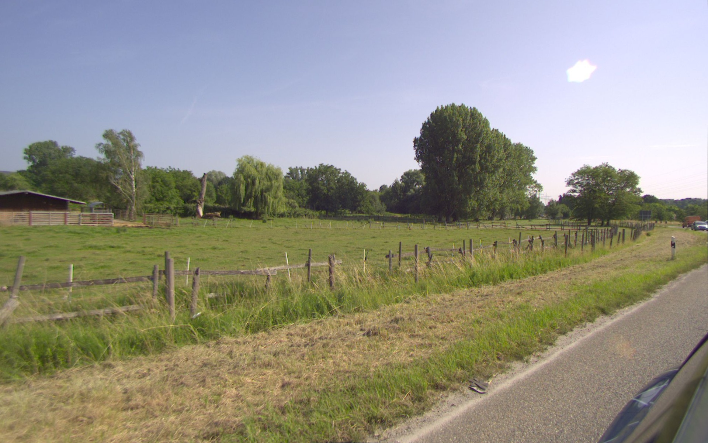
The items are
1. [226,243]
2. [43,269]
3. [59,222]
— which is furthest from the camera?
[59,222]

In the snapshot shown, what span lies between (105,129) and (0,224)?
79.1ft

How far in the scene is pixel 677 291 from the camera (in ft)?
25.7

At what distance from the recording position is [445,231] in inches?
2544

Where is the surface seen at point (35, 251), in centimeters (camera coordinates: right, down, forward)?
(-1930, 204, 2255)

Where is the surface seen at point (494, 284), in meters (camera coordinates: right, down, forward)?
(4.59, 2.04, 11.60)

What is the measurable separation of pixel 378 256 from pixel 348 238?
19.0 meters

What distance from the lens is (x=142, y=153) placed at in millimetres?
61581

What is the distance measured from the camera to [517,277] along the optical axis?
41.4ft

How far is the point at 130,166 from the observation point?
58.4 meters

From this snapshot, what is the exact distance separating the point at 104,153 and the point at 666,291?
222 feet

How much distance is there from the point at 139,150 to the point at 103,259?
47.0 meters

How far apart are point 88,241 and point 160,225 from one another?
18.9 metres

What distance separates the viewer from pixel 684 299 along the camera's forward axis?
698 cm

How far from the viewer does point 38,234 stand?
115 feet

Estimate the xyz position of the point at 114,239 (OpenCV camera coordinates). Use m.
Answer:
(-21.69, 2.01, 33.77)

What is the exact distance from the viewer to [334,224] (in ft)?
239

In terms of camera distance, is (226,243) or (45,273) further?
(226,243)

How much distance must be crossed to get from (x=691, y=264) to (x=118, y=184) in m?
63.5

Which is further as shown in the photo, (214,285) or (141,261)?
(141,261)

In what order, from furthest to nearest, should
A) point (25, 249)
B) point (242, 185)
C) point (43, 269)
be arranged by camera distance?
point (242, 185)
point (25, 249)
point (43, 269)

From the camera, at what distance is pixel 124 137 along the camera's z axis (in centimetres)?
5952
